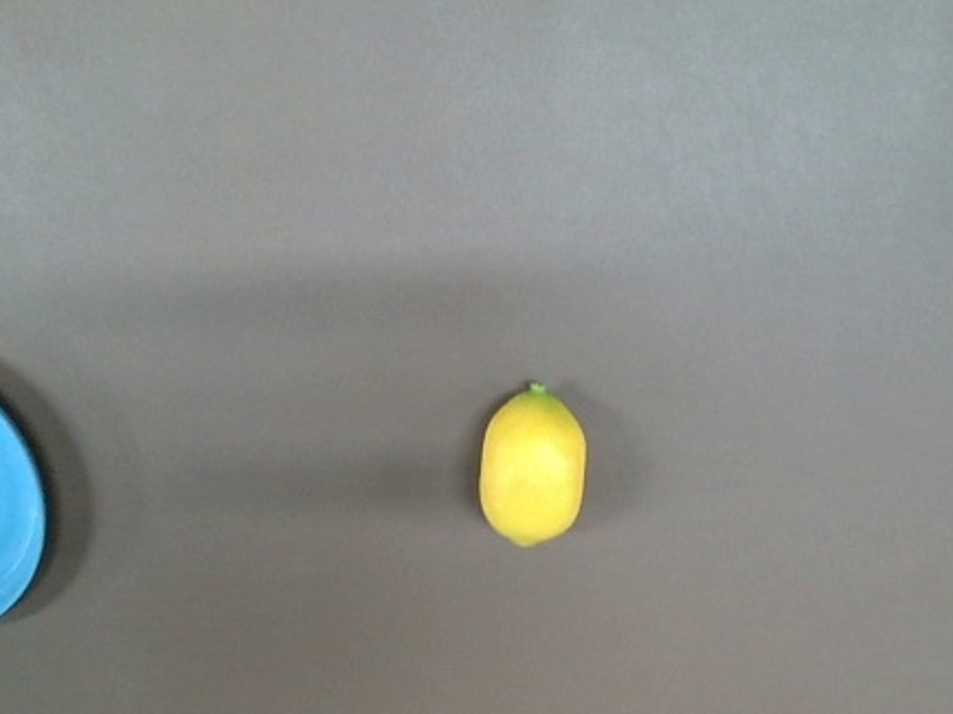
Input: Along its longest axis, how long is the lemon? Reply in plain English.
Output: close to 91 mm
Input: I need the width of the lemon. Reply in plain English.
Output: Close to 57 mm.
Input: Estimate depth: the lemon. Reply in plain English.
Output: The camera is 461 mm from the lemon.
